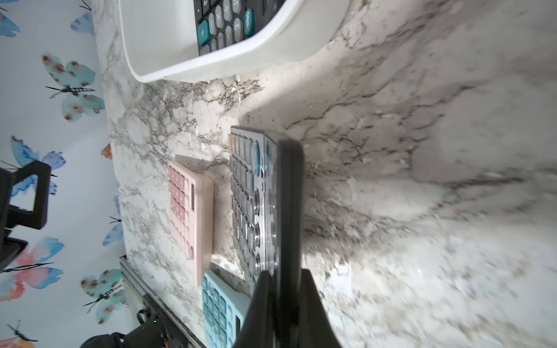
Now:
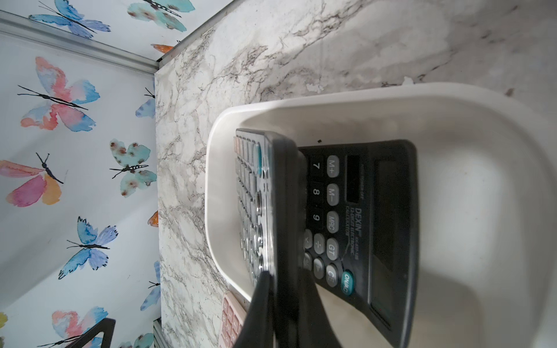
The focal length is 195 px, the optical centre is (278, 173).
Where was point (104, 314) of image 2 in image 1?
[59, 245]
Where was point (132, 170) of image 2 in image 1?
[75, 93]
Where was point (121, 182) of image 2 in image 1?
[62, 104]
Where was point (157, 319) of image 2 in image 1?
[124, 256]
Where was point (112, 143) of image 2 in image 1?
[45, 57]
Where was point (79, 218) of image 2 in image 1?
[13, 138]
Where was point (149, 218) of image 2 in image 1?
[102, 149]
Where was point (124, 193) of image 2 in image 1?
[67, 117]
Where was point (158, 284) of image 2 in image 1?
[121, 221]
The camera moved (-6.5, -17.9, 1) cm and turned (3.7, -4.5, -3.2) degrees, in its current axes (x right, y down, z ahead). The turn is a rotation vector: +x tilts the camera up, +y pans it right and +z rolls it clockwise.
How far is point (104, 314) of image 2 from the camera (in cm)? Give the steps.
Match in image 1: (59, 245)
Lens distortion: small, but non-square pixels can throw off triangulation
Estimated depth ≈ 52.9 cm
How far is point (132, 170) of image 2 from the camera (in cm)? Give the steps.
Match in image 1: (75, 93)
Lens distortion: small, but non-square pixels can throw off triangulation
Estimated depth ≈ 54.3 cm
